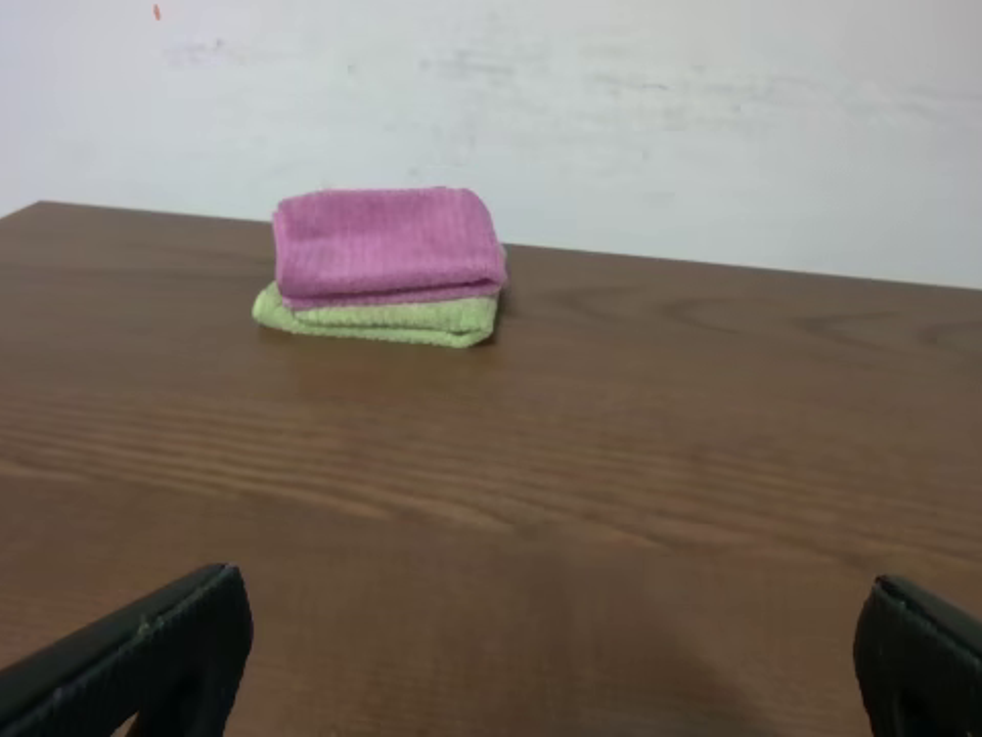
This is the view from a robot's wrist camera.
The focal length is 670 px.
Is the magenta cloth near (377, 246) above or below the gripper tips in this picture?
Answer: Above
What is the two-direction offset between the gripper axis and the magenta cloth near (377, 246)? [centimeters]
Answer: Left: 12.0 centimeters, then down: 5.6 centimeters
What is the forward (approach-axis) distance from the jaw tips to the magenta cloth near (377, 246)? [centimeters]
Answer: Around 38.6 centimeters
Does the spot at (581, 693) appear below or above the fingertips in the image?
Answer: Below
